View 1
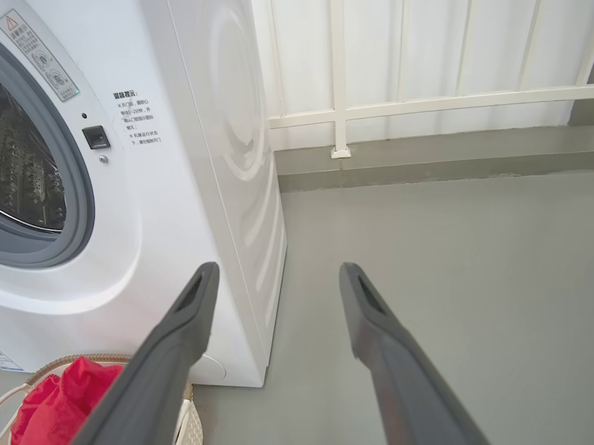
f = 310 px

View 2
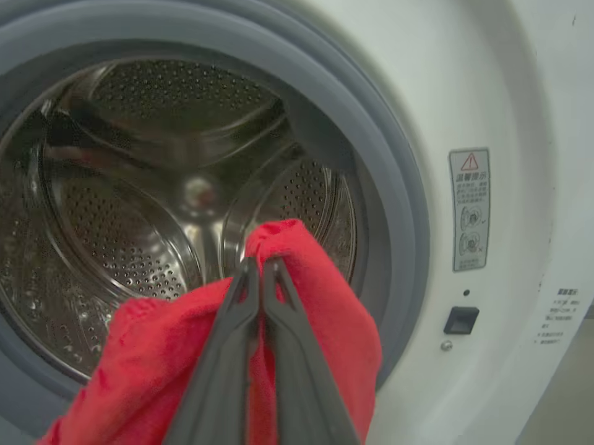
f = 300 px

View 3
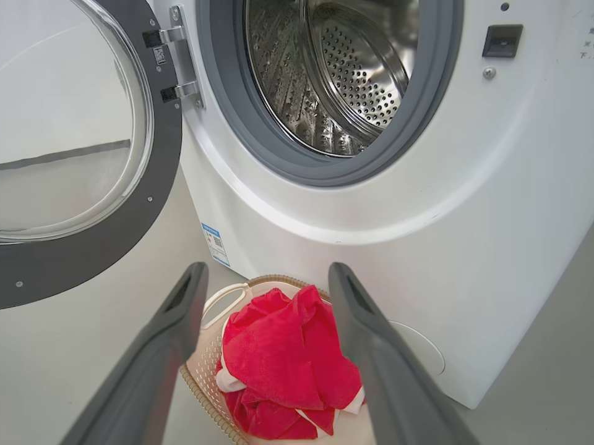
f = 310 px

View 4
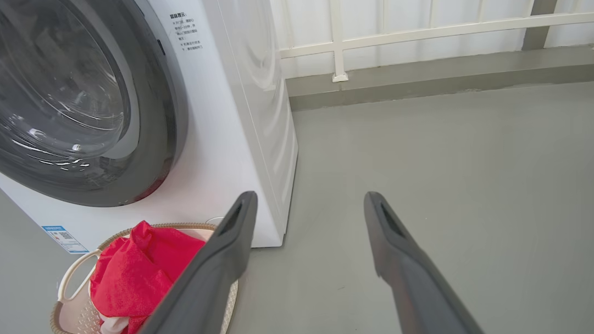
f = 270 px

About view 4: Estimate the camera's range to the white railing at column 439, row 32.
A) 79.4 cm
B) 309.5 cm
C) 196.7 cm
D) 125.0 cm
D
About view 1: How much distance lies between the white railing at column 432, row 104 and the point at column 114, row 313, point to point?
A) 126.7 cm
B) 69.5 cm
A
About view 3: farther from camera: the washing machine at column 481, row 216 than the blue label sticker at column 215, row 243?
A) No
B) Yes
A
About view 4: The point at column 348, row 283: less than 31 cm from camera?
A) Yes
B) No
B
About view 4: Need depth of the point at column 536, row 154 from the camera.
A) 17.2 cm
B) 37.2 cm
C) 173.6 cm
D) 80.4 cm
D
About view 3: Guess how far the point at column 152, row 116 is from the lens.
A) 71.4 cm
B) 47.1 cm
B
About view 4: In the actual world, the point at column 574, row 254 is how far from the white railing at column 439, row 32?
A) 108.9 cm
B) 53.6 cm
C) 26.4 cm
A
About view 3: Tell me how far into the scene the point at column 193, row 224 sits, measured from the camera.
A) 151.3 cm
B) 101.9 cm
B
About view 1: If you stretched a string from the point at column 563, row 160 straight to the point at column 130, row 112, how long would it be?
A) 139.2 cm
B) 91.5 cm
A
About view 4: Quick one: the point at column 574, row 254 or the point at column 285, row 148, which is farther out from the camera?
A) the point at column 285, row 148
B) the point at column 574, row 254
A
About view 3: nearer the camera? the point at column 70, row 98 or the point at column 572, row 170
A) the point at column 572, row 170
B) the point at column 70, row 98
A
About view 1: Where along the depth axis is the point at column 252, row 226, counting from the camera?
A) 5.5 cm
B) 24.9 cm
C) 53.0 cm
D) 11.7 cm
C
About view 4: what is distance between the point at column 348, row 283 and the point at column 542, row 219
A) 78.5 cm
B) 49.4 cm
B
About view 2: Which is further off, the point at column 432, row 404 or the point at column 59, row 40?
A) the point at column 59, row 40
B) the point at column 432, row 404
B
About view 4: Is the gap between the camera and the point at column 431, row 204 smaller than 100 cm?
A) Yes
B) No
A
